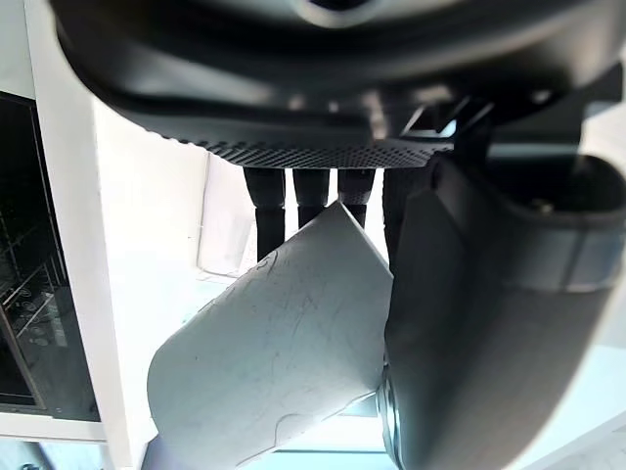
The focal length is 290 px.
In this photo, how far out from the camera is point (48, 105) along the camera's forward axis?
22.9 cm

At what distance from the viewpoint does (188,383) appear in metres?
0.125

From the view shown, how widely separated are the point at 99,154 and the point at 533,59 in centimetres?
32.5

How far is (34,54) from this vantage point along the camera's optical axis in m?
0.208

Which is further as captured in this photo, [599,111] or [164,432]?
[164,432]

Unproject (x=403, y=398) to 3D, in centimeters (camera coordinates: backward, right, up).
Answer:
(-6.7, 1.7, -3.4)

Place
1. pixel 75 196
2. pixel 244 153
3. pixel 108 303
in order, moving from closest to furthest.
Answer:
pixel 244 153 → pixel 75 196 → pixel 108 303

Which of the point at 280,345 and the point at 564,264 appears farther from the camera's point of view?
the point at 280,345

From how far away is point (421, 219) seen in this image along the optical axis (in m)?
0.054

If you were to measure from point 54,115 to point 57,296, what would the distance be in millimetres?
289

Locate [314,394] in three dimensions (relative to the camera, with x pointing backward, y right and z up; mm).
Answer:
(-108, -5, -54)

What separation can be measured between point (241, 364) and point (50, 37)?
0.273m

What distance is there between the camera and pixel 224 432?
0.122 metres

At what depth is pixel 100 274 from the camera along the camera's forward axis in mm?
332

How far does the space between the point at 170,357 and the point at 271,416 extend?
52mm

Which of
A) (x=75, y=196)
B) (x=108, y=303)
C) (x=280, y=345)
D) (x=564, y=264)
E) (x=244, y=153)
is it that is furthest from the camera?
(x=108, y=303)

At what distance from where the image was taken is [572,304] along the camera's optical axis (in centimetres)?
4.1

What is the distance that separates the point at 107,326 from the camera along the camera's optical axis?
38.1 centimetres

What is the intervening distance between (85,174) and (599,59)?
34.6cm

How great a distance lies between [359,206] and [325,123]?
0.084m

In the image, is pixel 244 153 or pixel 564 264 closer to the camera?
pixel 564 264

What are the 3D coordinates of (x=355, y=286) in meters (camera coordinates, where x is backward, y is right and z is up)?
(-0.107, 0.010, -0.014)

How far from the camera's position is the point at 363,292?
106 mm
